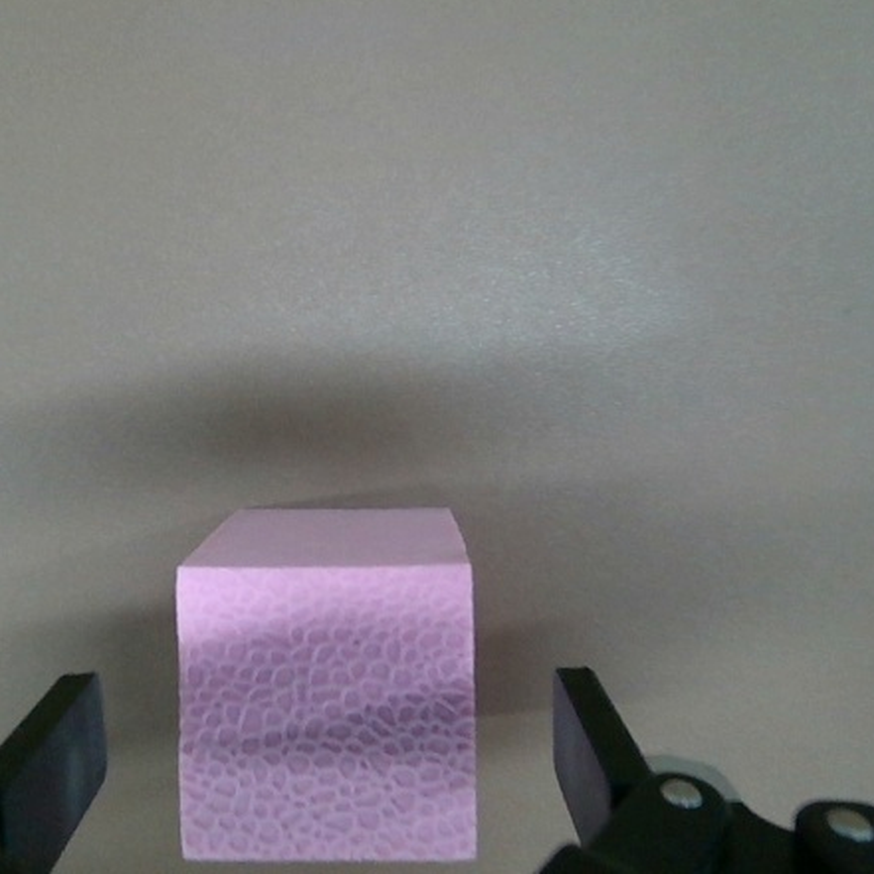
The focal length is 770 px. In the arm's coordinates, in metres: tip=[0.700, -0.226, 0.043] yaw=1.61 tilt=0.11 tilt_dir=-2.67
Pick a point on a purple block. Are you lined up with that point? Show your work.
Purple block: at (326, 621)
Going straight down, the gripper lands at: (331, 680)
Gap right in the picture: about 0.001 m
Gap up in the picture: about 0.016 m
Picture right, in the arm's axes = (cos(yaw), sin(yaw)) = (cos(1.61), sin(1.61)) = (-0.039, 0.999)
Picture up, in the arm's axes = (-sin(yaw), cos(yaw)) = (-0.999, -0.039)
Move = gap right * picture right + gap up * picture up = 0.001 * (-0.039, 0.999) + 0.016 * (-0.999, -0.039) = (-0.016, 0.000) m
New position = tip + move = (0.700, -0.226) + (-0.016, 0.000) = (0.684, -0.226) m
Length of the move = sqrt((-0.016)^2 + 0.000^2) = 0.016 m
Lined up (within 0.02 m)? 0.016 < 0.02, so yes
